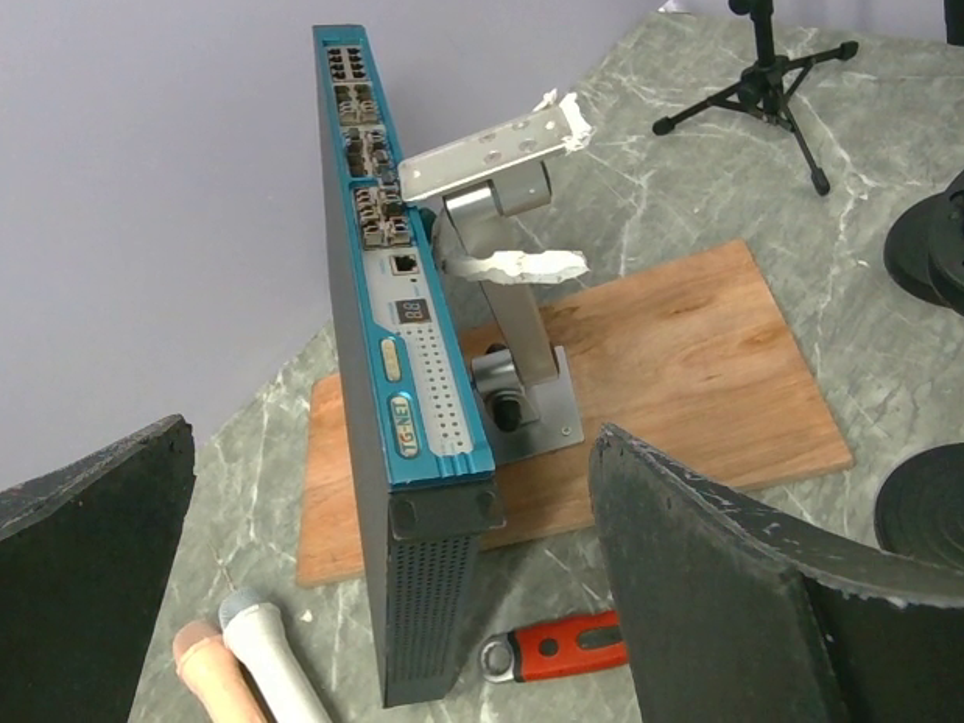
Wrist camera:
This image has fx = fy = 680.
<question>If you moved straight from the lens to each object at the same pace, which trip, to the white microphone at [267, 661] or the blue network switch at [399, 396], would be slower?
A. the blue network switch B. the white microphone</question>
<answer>B</answer>
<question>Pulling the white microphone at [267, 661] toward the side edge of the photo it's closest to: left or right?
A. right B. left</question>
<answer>B</answer>
